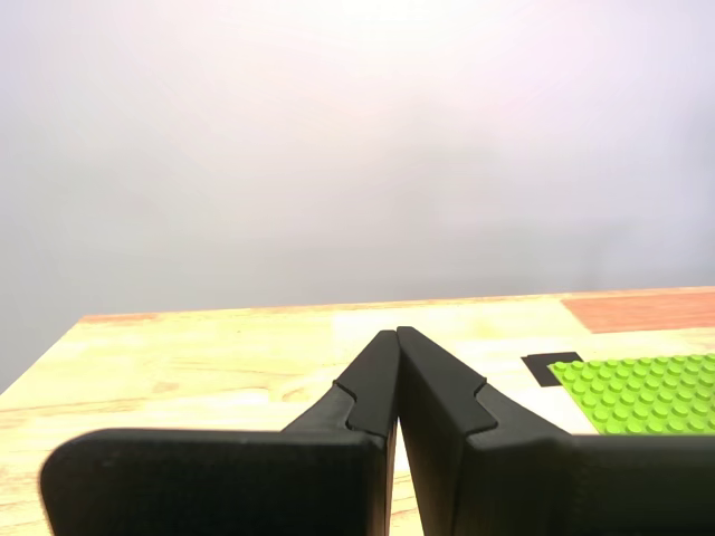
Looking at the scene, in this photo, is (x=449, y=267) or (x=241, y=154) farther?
(x=449, y=267)

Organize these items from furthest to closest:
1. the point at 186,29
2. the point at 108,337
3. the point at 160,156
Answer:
the point at 160,156 → the point at 186,29 → the point at 108,337

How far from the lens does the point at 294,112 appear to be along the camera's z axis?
0.90m

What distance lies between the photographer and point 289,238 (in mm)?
1002

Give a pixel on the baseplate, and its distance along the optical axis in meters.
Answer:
[649,391], 0.363 meters

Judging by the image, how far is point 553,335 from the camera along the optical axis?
44.4cm

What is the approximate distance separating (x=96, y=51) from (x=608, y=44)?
40.24 inches

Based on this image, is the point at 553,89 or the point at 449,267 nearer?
the point at 553,89

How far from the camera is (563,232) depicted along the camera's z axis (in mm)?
1064

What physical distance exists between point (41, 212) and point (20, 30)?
34.8 cm

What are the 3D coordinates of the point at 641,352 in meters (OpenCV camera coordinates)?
(0.274, 0.081, 0.415)

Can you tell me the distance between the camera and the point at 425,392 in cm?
7.7

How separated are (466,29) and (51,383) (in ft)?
2.96

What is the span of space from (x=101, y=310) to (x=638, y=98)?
1.31m

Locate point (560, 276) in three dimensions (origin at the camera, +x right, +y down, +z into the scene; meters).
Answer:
(0.523, 0.024, 1.112)

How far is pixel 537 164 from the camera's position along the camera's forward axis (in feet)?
3.25

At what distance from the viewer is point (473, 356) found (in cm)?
41.3

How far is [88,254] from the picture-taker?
0.97 metres
